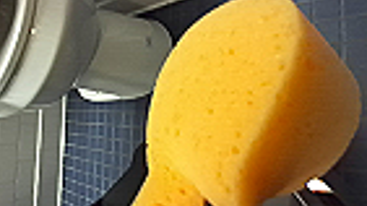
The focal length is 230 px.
1. Looking at this photo, what's the depth of the spot at (97, 178), in cm?
Around 92.9 centimetres
2. Based on this photo, what's the distance between the spot at (105, 66) and the spot at (19, 149), in cm?
Around 68.6 centimetres
3. What's the camera depth reading for the spot at (350, 58), in cm?
Around 45.7 centimetres
4. Where along the depth axis is the spot at (105, 66), counting from the camera, in cm?
Around 60.3 centimetres
